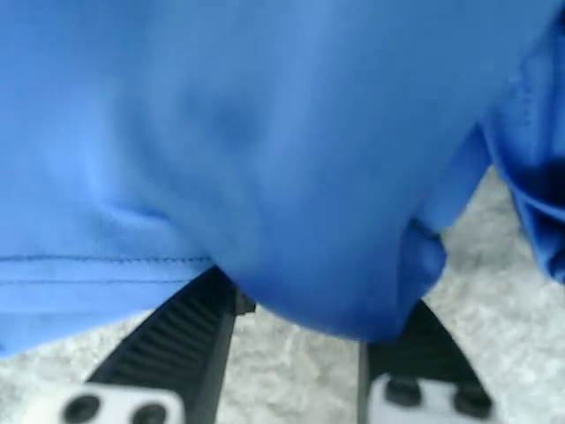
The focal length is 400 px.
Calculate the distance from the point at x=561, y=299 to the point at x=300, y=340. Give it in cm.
9.2 cm
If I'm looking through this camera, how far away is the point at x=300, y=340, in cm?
14.9 cm
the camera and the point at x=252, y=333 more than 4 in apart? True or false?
true
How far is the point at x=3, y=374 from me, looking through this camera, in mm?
156 mm
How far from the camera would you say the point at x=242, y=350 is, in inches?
5.9 in
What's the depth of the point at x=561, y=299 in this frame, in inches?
5.4 in
